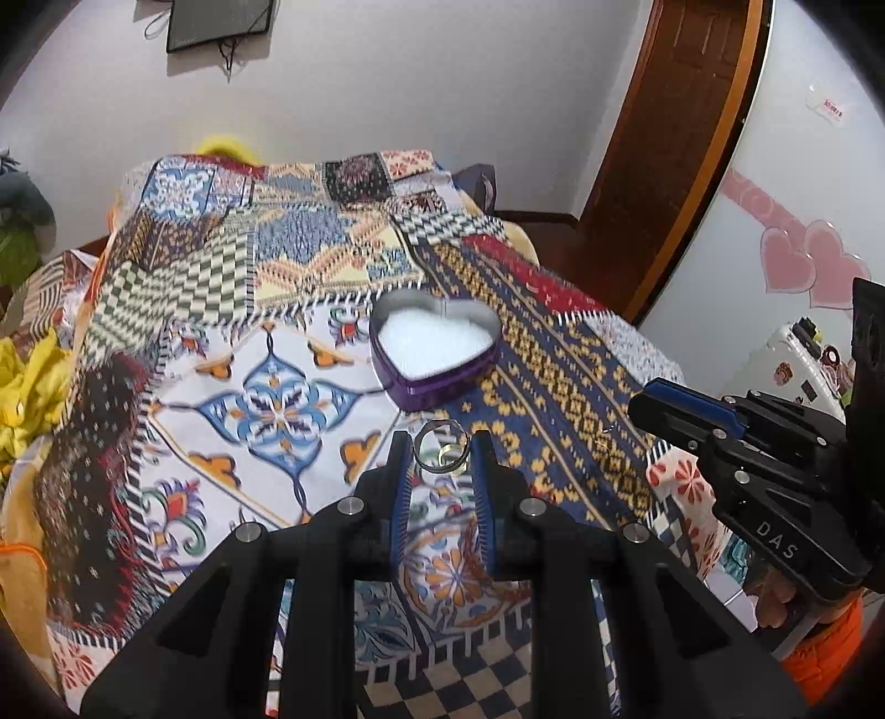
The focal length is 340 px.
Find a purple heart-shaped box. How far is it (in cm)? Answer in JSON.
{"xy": [413, 395], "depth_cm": 21.8}
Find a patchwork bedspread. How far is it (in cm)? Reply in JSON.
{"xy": [228, 397], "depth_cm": 19.7}
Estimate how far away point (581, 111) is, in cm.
146.2
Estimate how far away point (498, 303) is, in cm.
32.1
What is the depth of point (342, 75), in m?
0.942
